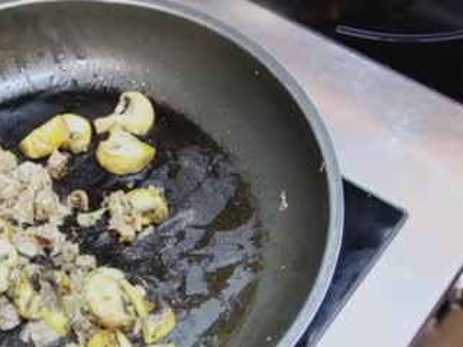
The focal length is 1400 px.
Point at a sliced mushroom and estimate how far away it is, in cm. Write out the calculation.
Position in the image: (129, 114)
Edges: (94, 127), (152, 107)
Size in the image = √((152 − 94)² + (127 − 107)²) = 61 px
Real size ≈ 3.7 cm
Depth = focal length × real size / size in the image = 1400 × 3.7 / 61 = 84.9 cm
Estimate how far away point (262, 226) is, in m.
0.808
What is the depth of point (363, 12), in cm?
88.2
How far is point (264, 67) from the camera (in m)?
0.822
